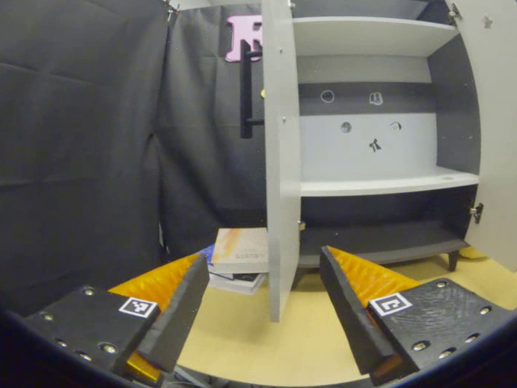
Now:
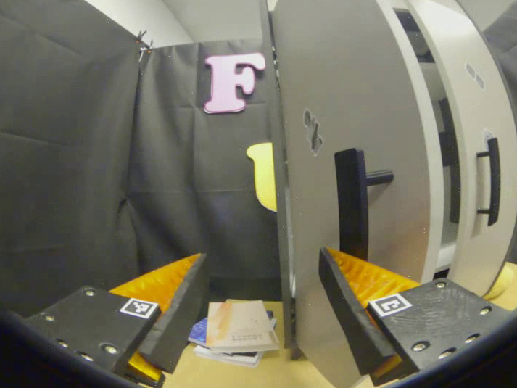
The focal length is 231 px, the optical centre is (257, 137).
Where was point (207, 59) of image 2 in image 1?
[229, 18]
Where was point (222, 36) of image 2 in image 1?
[241, 0]
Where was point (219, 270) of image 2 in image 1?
[230, 201]
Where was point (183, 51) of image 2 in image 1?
[206, 12]
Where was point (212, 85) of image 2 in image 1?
[233, 39]
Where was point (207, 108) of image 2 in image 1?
[228, 57]
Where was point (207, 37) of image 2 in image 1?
[227, 1]
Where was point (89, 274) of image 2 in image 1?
[116, 202]
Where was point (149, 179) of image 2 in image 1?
[175, 116]
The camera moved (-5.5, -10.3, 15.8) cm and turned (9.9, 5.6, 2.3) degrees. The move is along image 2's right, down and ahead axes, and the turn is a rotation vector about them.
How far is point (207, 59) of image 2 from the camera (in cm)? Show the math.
Same point in image 1: (229, 18)
Lens distortion: too large to triangulate
Depth ≈ 102.3 cm
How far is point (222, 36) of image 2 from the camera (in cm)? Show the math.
Same point in image 1: (241, 0)
Lens distortion: too large to triangulate
Depth ≈ 289.8 cm
